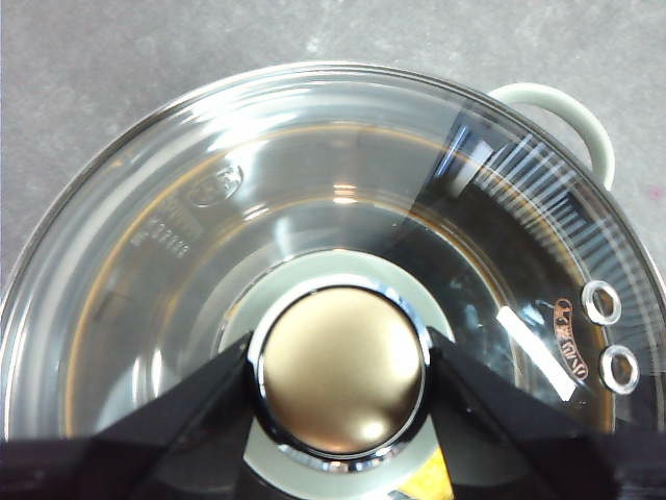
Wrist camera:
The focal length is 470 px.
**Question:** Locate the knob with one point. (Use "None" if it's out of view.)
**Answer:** 340,371

